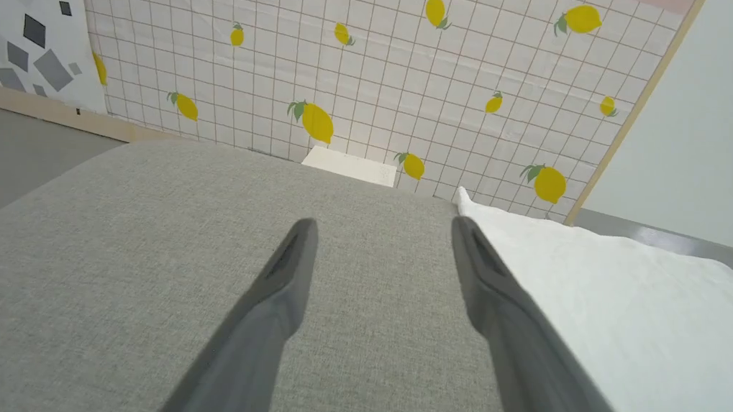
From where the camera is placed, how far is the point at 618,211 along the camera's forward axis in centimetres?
106.8

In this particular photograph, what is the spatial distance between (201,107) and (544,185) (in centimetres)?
90.2

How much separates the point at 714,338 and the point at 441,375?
0.255 meters

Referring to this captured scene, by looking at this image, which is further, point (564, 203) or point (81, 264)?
point (564, 203)

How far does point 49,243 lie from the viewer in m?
0.239

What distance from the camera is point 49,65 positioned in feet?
2.999

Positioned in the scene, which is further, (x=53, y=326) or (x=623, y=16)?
(x=623, y=16)

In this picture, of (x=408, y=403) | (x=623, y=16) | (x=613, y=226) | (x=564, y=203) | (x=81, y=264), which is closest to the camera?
(x=408, y=403)

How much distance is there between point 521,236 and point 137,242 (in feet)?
1.114

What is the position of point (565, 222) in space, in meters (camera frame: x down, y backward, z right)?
(0.043, -0.920, 0.522)

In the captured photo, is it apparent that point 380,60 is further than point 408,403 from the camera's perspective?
Yes

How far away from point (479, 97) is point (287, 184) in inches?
23.34

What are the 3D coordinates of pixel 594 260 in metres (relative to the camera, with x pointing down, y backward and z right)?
(0.054, -0.346, 0.227)

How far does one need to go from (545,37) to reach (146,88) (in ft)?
3.161

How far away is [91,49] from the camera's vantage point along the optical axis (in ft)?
2.859

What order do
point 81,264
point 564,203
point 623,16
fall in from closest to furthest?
point 81,264
point 623,16
point 564,203

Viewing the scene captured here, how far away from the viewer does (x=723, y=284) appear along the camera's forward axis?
1.183 ft

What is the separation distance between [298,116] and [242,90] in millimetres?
150

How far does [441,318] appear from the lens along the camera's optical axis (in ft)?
0.794

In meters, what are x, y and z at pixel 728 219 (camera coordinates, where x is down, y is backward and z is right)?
(0.042, -1.023, 1.104)

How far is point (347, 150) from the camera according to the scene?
917 millimetres

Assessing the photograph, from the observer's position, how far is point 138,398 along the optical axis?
16.8 centimetres

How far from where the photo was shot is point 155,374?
0.587 ft
